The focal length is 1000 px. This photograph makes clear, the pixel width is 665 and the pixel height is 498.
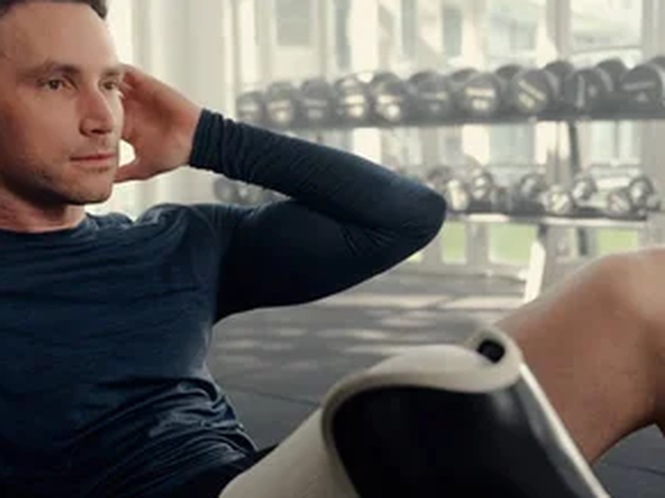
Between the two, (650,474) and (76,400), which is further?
(650,474)

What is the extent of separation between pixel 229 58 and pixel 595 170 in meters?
2.21

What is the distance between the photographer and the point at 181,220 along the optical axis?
3.30 ft

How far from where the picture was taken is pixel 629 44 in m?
4.38

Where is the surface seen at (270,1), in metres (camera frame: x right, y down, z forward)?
(-0.34, -1.35, 5.51)

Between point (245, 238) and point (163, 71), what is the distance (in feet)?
15.4

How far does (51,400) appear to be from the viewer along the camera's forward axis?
789 millimetres

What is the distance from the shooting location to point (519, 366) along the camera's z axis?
518mm

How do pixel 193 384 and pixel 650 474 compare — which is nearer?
pixel 193 384

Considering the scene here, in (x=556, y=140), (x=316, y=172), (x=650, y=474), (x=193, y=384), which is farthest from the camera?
(x=556, y=140)

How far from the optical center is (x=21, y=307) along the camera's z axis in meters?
0.84

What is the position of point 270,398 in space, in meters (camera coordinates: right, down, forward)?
(-0.16, 0.38, 2.50)

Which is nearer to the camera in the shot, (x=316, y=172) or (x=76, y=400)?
(x=76, y=400)

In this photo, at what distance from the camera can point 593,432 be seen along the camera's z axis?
0.74m

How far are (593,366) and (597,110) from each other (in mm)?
3138

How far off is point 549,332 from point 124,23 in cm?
505

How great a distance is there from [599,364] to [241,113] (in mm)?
4170

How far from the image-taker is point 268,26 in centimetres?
553

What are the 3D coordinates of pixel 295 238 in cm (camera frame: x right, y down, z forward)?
(-4, -1, 104)

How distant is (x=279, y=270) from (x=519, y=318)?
0.33 metres

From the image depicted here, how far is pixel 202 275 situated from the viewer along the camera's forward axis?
0.96 metres

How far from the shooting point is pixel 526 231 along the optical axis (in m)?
6.09

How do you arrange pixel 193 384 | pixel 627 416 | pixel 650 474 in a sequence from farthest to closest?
1. pixel 650 474
2. pixel 193 384
3. pixel 627 416
